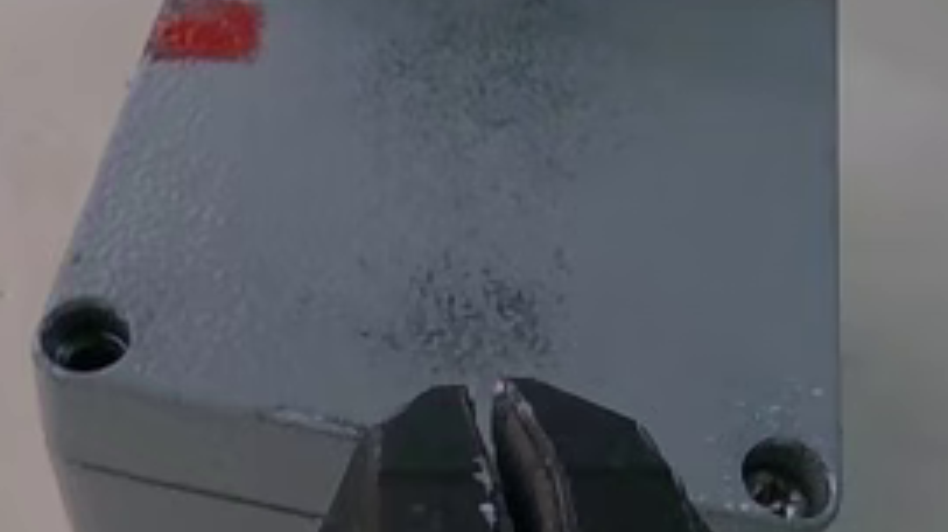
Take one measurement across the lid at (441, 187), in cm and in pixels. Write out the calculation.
Physical size ≈ 7.0 cm
Edge pixels: (98, 175), (832, 201)
Size in the image = √((832 − 98)² + (201 − 175)²) = 734 px
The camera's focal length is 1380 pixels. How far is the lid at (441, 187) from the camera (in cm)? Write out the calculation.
Depth = focal length × physical size ÷ size in the image = 1380 × 7.0 ÷ 734 = 13.2 cm
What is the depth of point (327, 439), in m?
0.11
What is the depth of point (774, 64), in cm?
14.4
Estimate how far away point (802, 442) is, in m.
0.12
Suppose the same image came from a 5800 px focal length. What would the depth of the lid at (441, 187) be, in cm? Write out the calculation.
Depth = focal length × physical size ÷ size in the image = 5800 × 7.0 ÷ 734 = 55.3 cm
